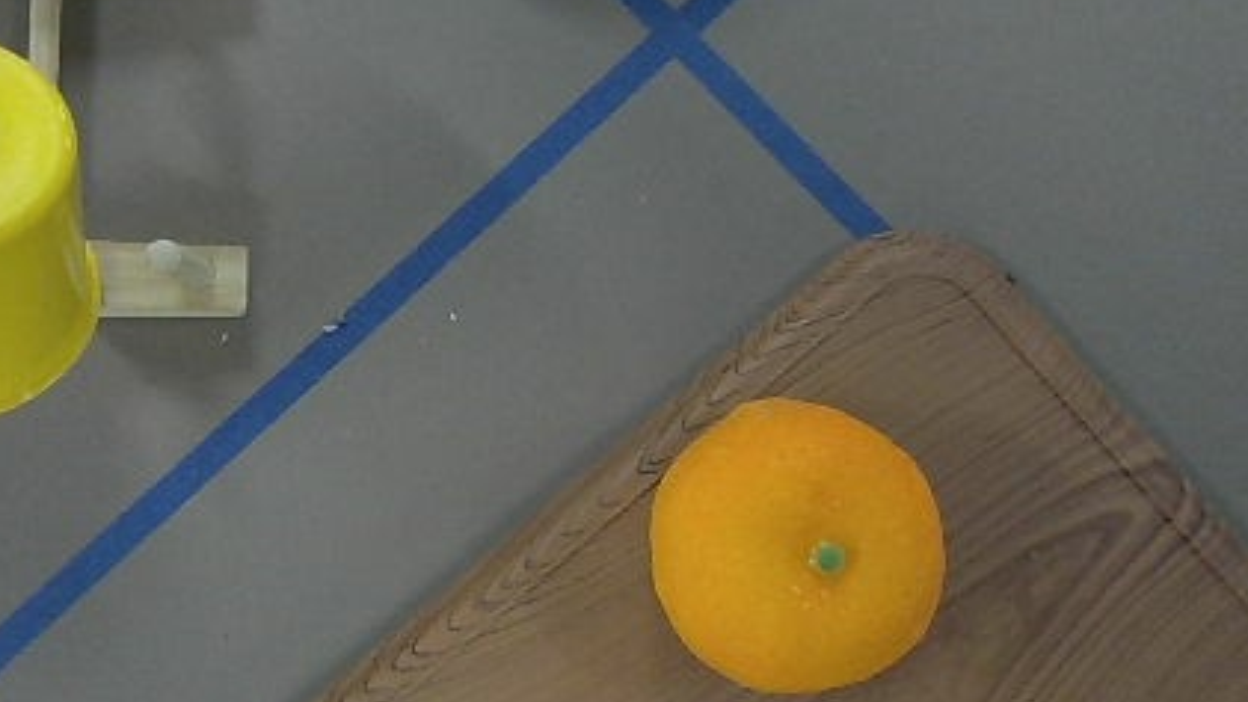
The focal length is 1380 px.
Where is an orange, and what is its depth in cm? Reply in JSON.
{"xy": [795, 531], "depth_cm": 33.0}
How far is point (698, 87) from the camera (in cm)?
41.3
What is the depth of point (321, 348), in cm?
40.4
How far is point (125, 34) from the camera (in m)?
0.415
